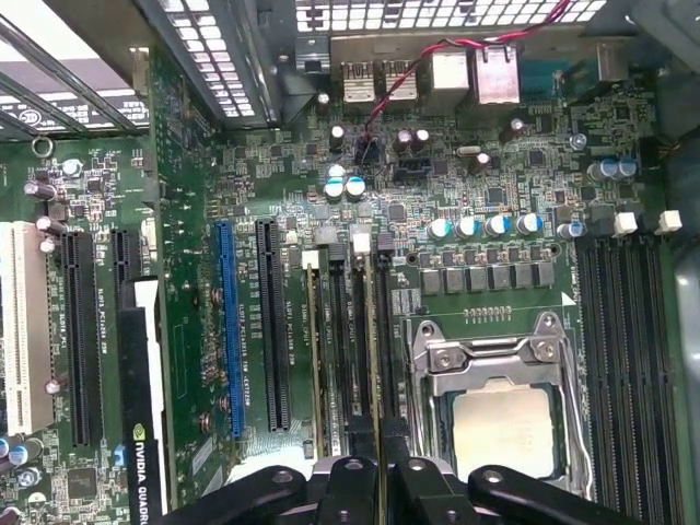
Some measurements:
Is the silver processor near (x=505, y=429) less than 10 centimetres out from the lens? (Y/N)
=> N
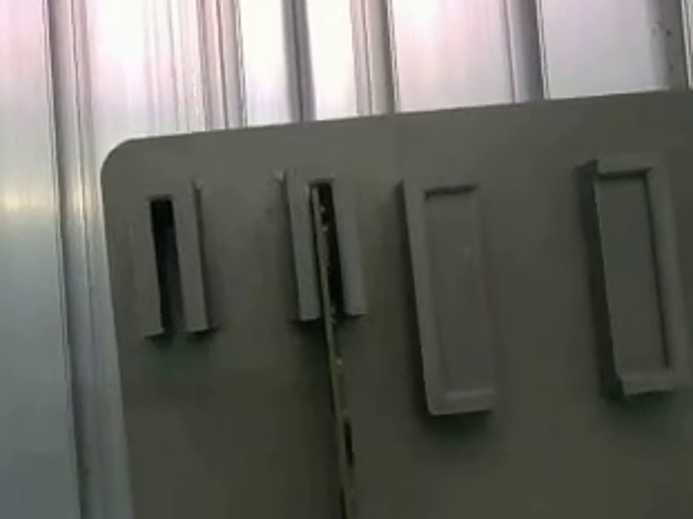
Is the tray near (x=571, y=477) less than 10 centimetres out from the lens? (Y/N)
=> N
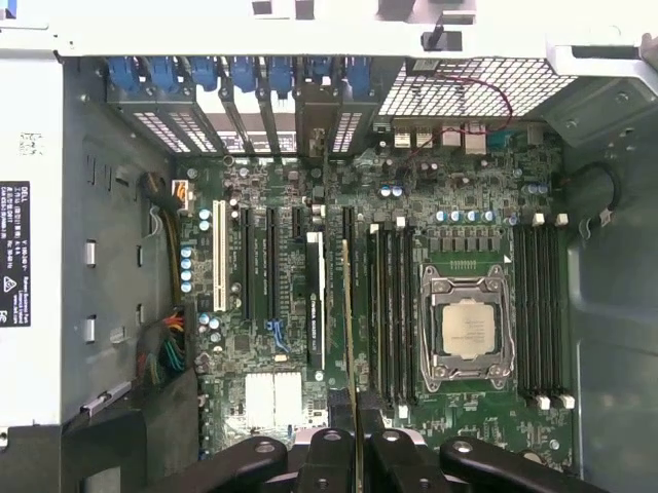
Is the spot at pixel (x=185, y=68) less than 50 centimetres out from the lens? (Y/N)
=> Y
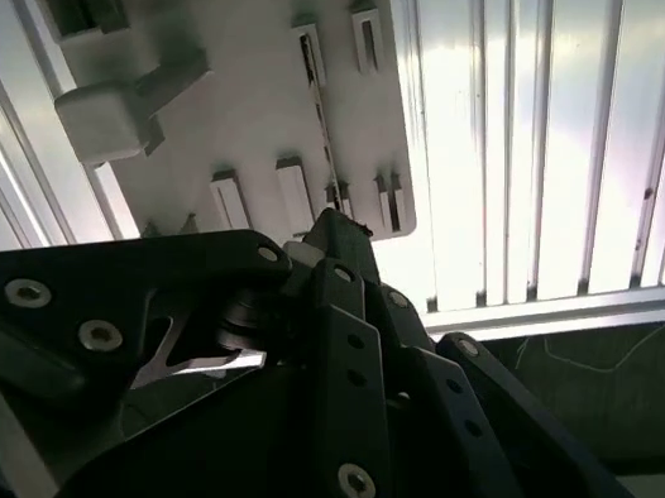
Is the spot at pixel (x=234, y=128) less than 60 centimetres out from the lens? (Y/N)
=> Y
